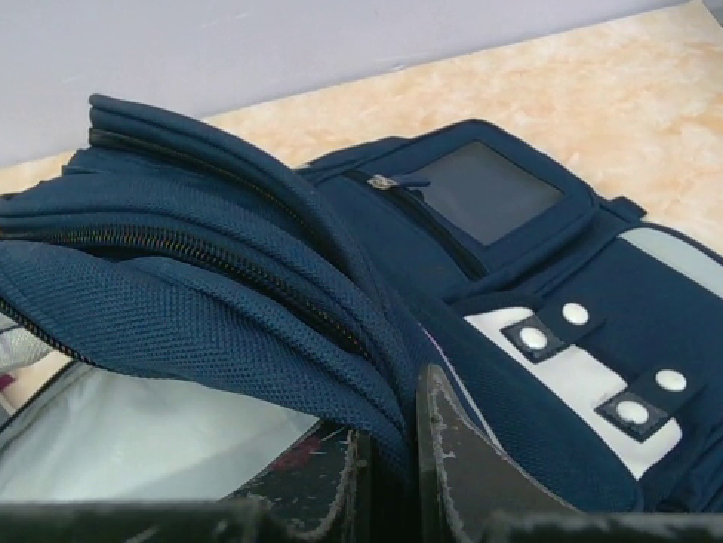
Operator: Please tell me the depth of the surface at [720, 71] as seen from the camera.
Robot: About 20.5 inches.
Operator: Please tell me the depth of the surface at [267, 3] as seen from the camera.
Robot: About 21.8 inches.
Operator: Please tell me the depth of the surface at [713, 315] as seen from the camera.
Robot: About 13.2 inches.
